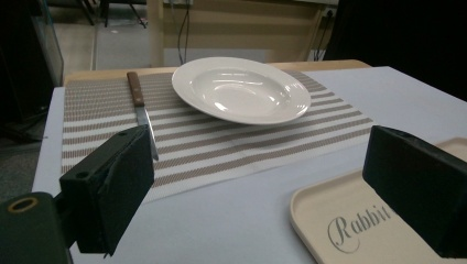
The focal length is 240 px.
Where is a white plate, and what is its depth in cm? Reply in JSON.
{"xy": [242, 90], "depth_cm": 40.8}
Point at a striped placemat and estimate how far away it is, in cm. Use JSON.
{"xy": [215, 151], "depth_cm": 28.7}
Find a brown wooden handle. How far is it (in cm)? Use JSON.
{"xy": [133, 80], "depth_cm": 37.4}
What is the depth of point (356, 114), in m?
0.416
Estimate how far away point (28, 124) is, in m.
1.209
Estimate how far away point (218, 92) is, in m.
0.389
